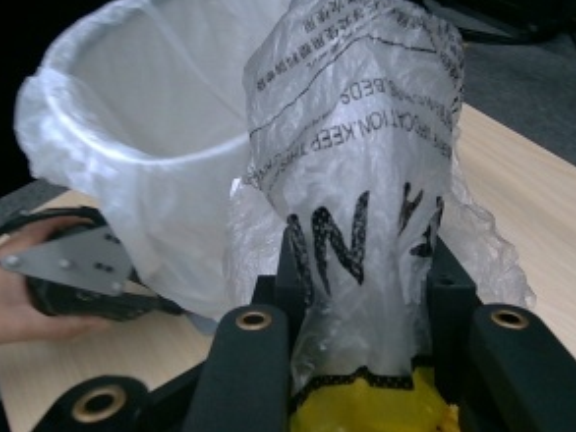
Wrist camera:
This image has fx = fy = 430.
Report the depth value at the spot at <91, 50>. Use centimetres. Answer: approximately 30 cm
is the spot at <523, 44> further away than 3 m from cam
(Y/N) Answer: N
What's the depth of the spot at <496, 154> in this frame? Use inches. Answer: approximately 19 in
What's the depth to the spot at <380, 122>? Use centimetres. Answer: approximately 8 cm
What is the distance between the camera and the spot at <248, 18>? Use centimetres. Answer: approximately 35 cm
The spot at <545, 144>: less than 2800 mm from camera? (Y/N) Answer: Y
